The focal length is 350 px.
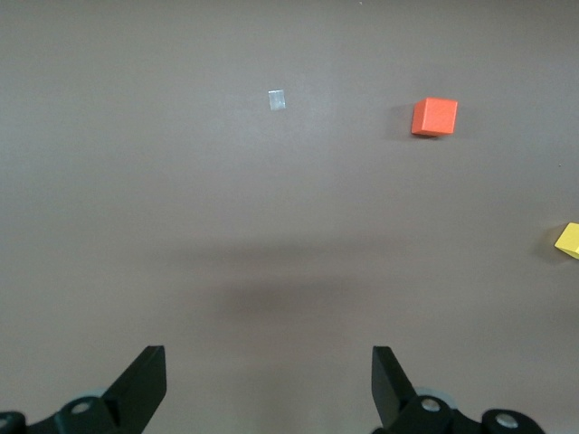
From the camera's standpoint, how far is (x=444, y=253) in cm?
61.5

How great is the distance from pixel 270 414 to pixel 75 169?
1.826 feet

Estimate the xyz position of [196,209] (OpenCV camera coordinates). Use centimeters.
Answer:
(-16.1, -2.0, 59.1)

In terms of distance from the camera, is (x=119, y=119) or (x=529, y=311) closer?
(x=119, y=119)

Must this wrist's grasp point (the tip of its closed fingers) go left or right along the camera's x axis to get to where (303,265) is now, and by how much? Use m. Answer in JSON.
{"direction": "right", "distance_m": 0.030}

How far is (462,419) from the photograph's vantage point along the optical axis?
10.5 centimetres

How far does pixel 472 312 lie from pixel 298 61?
53.3 cm

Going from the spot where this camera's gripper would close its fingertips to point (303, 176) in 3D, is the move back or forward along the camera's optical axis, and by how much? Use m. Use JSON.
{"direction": "forward", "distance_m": 0.424}

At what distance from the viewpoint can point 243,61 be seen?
21.91 inches

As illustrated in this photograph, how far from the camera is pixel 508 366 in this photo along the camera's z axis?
0.653 m

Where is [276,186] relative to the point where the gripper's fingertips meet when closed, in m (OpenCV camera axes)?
(-0.017, -0.120, 0.425)

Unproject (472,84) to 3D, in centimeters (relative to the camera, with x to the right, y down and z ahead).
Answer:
(29.6, -22.4, 57.1)

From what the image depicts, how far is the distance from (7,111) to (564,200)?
94.2 cm

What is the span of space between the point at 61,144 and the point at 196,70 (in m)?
0.254

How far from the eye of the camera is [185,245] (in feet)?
1.970

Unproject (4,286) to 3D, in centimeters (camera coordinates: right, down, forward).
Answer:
(-49.8, 11.3, 60.3)

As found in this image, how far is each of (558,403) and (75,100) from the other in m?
1.022

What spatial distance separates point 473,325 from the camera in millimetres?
638

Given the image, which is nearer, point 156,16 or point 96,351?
point 156,16

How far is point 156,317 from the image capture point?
2.031 feet

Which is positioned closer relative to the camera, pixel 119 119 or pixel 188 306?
pixel 119 119

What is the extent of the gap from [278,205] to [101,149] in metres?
0.304

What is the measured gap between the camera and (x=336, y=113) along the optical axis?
573 millimetres

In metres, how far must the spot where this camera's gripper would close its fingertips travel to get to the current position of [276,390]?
0.545

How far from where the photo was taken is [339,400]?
65.4cm
